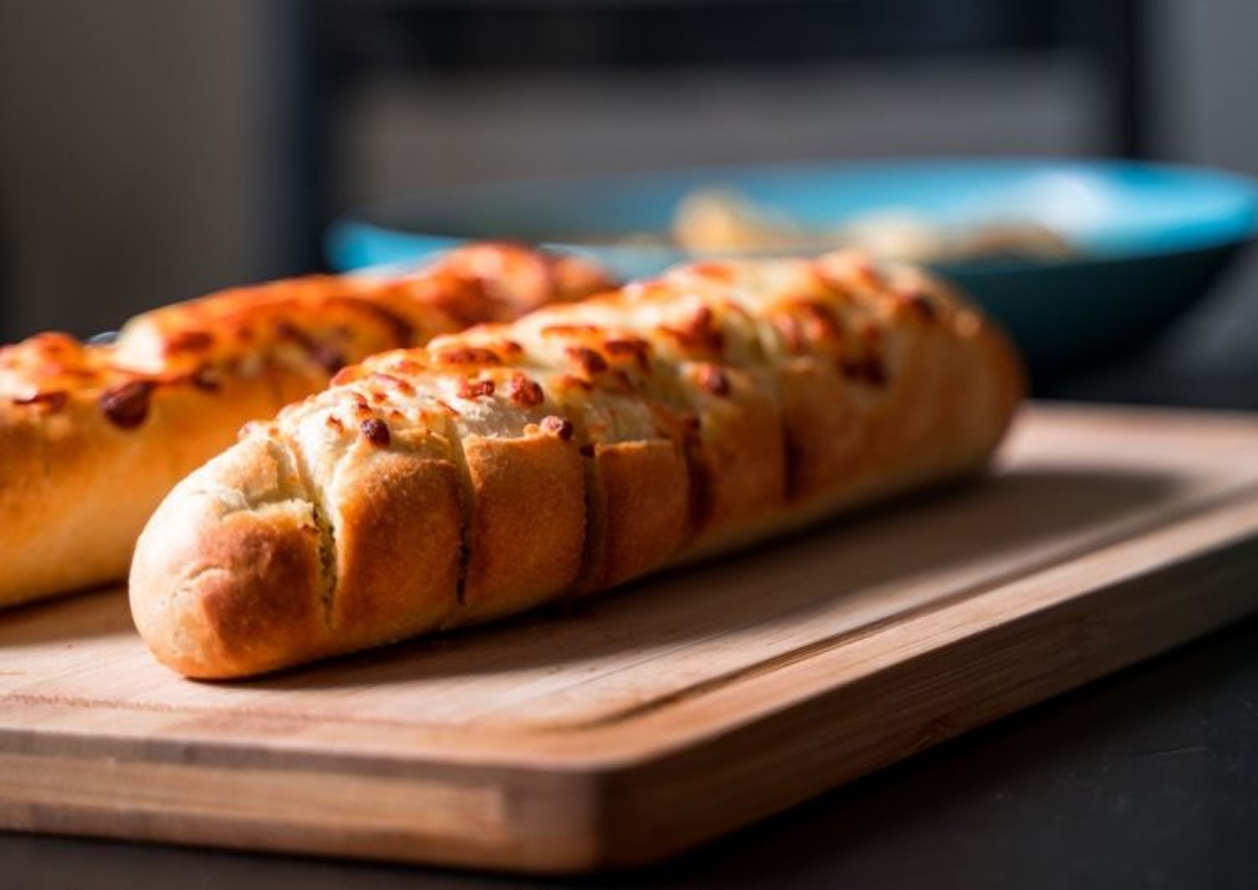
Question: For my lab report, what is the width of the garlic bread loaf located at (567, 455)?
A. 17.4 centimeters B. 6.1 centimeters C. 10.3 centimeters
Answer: B

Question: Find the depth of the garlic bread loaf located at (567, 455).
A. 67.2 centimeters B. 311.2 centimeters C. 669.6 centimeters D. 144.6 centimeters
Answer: A

